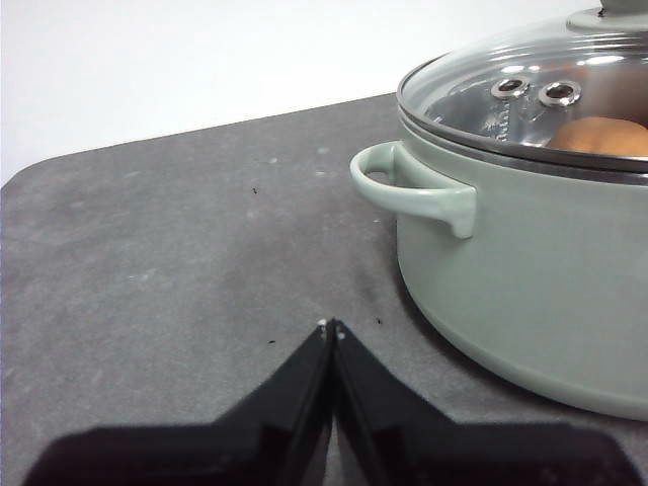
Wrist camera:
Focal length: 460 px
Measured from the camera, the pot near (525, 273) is 194 mm away.
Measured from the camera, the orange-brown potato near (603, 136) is 252 mm away.
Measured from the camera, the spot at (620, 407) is 202 mm away.
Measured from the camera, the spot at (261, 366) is 289 mm away.
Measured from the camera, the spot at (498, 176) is 185 mm away.
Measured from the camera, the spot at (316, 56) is 721 mm away.
